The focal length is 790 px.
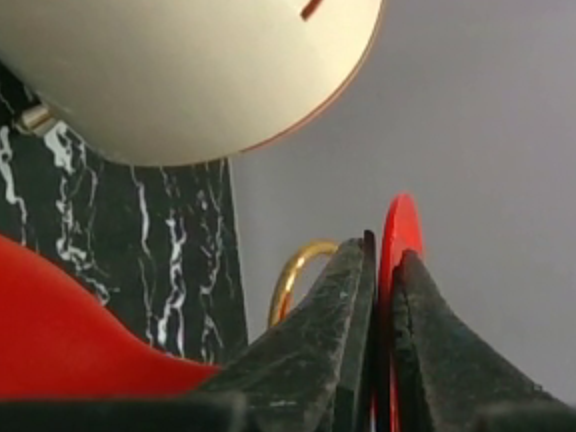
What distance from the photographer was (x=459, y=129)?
2.446 feet

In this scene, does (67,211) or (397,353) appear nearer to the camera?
(397,353)

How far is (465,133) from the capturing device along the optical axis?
29.28 inches

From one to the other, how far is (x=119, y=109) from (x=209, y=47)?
7.5 cm

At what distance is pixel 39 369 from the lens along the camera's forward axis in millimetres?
157

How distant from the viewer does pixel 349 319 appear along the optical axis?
0.10m

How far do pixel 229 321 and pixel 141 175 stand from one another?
0.638 ft

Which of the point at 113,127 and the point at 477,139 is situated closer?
the point at 113,127

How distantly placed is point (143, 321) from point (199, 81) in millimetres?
303

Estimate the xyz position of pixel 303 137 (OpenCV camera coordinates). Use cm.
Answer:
(1.7, -8.3, 82.3)

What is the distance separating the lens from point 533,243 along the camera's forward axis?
72.5 centimetres

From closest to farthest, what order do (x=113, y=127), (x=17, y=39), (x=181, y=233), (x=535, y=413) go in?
(x=535, y=413)
(x=17, y=39)
(x=113, y=127)
(x=181, y=233)

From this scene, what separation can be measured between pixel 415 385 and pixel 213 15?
1.131ft

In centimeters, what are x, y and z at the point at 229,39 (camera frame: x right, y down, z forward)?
(-3.0, -9.3, 41.4)

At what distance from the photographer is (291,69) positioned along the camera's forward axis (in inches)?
17.35

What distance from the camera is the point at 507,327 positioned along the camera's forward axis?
29.46 inches

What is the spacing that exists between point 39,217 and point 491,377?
0.53m

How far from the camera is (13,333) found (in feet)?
0.53

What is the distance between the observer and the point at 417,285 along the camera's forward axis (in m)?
0.12

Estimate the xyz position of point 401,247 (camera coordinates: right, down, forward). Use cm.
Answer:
(2.0, 0.5, 13.9)

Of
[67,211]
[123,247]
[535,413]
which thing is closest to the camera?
[535,413]

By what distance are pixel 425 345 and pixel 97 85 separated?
0.38 m

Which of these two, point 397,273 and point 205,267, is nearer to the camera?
point 397,273
